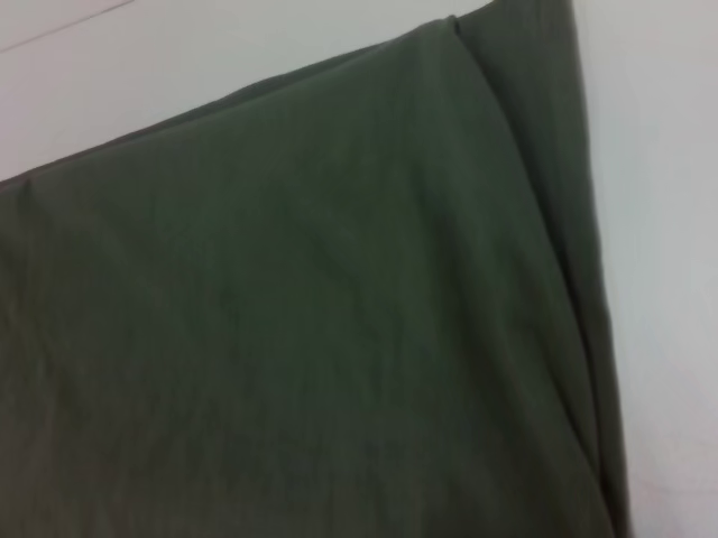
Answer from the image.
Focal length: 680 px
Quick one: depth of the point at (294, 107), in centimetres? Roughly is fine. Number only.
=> 30
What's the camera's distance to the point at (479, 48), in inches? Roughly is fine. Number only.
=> 11
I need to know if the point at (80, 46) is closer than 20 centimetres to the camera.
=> No.
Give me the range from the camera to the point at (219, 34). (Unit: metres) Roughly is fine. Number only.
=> 0.35
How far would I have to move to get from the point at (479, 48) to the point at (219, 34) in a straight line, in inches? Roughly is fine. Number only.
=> 6
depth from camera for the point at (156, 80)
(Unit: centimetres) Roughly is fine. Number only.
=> 36
